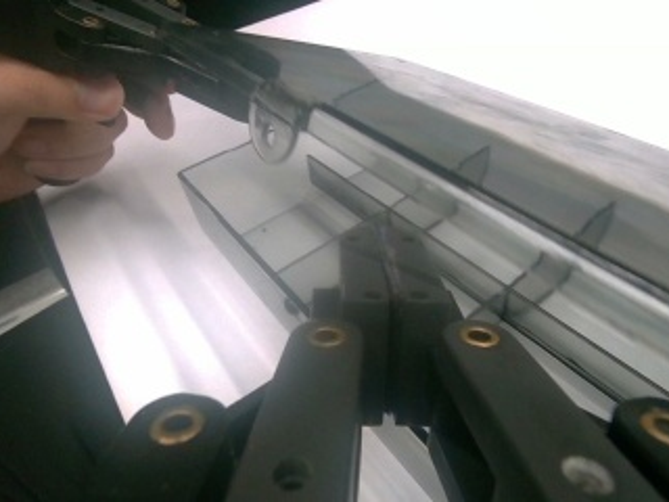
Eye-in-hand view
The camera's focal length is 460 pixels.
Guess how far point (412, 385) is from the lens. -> 7.9 centimeters
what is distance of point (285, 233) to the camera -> 21.8 centimeters
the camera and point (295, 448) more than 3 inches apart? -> no
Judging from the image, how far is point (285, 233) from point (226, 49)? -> 8.6 centimeters
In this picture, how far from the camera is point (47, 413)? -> 26.4 centimeters
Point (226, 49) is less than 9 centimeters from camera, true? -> no
